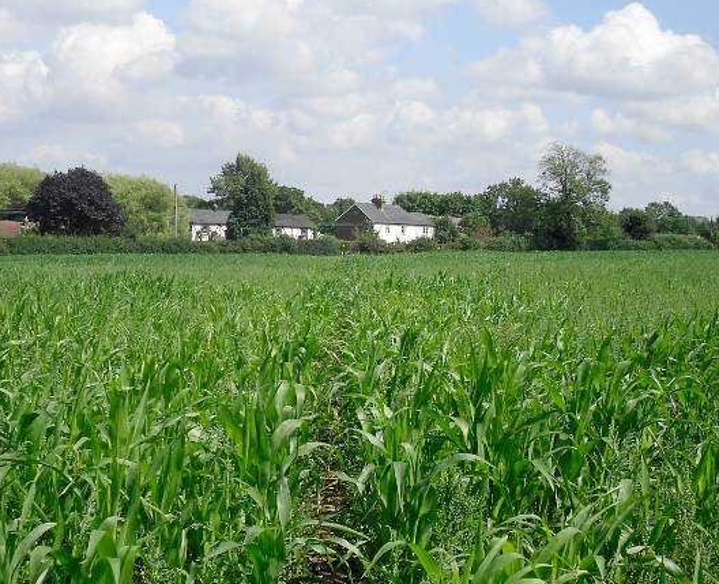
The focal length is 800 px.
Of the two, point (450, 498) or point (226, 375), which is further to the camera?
point (226, 375)

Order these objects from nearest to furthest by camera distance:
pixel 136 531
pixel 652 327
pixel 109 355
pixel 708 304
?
pixel 136 531, pixel 109 355, pixel 652 327, pixel 708 304

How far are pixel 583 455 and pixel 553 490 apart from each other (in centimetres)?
28

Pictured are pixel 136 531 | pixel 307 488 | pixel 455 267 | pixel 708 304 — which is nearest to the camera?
pixel 136 531

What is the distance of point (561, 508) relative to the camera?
4.97m

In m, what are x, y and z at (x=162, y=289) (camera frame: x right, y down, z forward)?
(-4.44, -0.06, 17.89)

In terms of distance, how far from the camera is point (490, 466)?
4603 millimetres

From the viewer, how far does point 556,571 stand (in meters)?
3.68

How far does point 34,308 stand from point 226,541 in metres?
9.78

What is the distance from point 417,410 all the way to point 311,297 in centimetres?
965

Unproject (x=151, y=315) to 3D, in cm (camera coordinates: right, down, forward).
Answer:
(-309, 34, 1179)

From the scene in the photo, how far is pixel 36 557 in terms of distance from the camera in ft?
10.8

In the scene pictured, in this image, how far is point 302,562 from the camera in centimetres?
493

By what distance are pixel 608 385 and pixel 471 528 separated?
2.60 m

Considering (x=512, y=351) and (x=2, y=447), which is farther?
(x=512, y=351)

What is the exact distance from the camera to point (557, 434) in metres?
5.65

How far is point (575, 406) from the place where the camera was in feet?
19.4

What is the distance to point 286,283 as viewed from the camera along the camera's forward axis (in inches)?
796

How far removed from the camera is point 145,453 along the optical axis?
15.0 feet

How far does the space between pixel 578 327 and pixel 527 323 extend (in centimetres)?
133

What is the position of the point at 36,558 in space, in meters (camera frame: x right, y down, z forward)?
(-1.33, 1.10, 3.30)

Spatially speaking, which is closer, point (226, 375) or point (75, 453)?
point (75, 453)

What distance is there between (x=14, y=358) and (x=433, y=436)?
489cm
